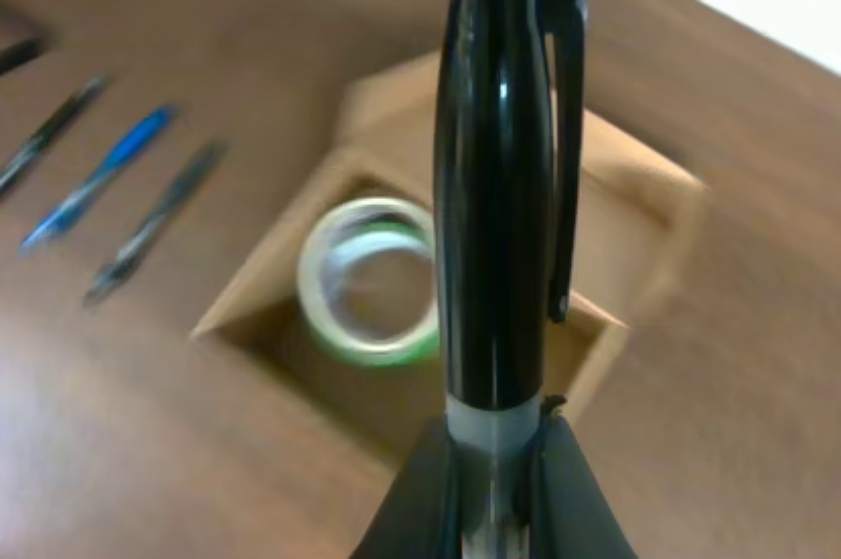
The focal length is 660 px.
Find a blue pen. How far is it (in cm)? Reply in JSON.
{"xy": [69, 209], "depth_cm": 48.3}
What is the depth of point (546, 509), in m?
0.07
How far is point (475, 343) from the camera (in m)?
0.08
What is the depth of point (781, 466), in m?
0.42
